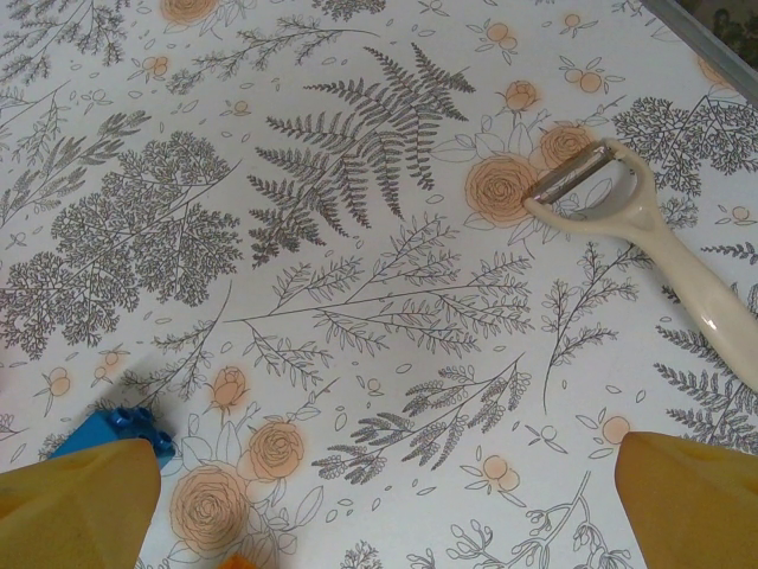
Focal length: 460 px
From the camera's view, which side of the blue lego at (x=113, y=424), left or right, is nearer to the gripper? -> right
After a 180-degree roll of the camera about its lens axis, is the cream peeler at (x=640, y=227) pictured to the left or right of the blue lego at (x=113, y=424)? -> left
If you swept your eyes up from the bottom edge of the picture, which of the blue lego at (x=113, y=424) or the cream peeler at (x=640, y=227) would you come to first? -> the blue lego
